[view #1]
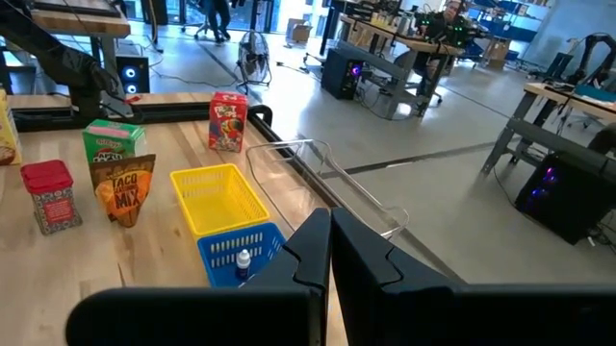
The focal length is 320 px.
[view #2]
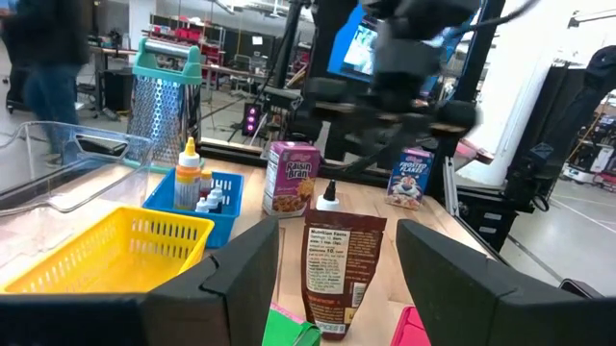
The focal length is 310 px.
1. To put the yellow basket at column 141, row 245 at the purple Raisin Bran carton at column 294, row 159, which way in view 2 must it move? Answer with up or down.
up
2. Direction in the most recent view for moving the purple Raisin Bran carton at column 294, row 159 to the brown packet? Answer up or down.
down
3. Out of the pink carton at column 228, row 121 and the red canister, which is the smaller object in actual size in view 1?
red canister
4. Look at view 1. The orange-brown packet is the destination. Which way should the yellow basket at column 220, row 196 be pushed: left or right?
left
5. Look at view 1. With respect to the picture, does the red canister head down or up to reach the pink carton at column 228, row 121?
up
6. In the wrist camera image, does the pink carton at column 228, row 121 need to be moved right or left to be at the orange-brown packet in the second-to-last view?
left
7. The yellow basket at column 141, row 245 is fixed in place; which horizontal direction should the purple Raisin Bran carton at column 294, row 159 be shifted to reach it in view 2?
left
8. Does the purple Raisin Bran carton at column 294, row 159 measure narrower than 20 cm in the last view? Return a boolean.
True
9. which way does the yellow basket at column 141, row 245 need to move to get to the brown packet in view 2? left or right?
right
